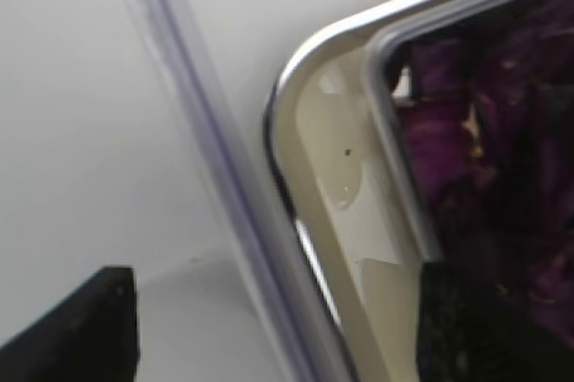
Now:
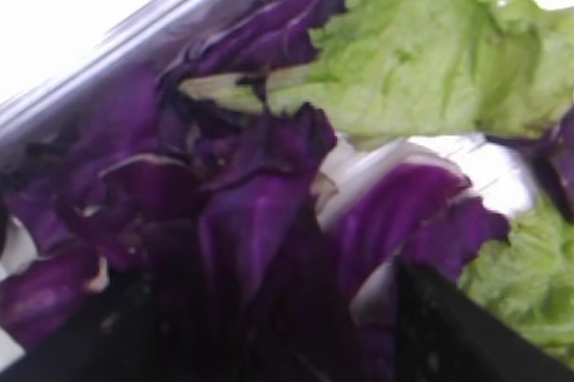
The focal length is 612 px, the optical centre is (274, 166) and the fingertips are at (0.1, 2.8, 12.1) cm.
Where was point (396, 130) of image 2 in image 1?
out of view
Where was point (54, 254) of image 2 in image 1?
[437, 98]
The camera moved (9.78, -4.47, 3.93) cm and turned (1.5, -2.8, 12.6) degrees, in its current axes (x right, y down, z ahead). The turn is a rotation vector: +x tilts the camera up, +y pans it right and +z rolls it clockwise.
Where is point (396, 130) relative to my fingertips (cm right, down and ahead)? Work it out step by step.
Same point in image 1: out of view, so can't triangulate
Depth: about 13.0 cm
Right of the camera = (x - centre x) * depth / focal length = (396 - 274) * 13.0 / 612 = 2.6 cm
Down from the camera = (y - centre y) * depth / focal length = (130 - 166) * 13.0 / 612 = -0.8 cm
Offset = (right, down, depth) - fingertips = (2.6, -0.8, 13.0) - (0.1, 2.8, 12.1) = (2.5, -3.6, 0.9) cm
If I closed now, would that point be between the fingertips? no
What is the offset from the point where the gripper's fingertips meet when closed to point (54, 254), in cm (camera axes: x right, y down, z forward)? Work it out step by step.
Same point in image 1: (437, 98)
Lens distortion: small
Without the rotation = (437, 98) rotated by (-1.5, 2.8, -12.6) degrees = (451, 76)
Shift in x = 451 - 54 = 397 px
Pixels from centre = 451 - 274 = 177 px
Depth = (focal length * move right - pixels from centre * move ahead) / shift = (612 * 9.78 - 177 * 3.93) / 397 = (5985.36 - 695.61) / 397 = 5289.75 / 397 = 13.3 cm
Right of the camera = (x - centre x) * depth / focal length = (54 - 274) * 13.3 / 612 = -4.8 cm
Down from the camera = (y - centre y) * depth / focal length = (254 - 166) * 13.3 / 612 = 1.9 cm
Offset = (right, down, depth) - fingertips = (-4.8, 1.9, 13.3) - (0.1, 2.8, 12.1) = (-4.9, -0.9, 1.2) cm
If I closed now, would that point be between the fingertips? maybe
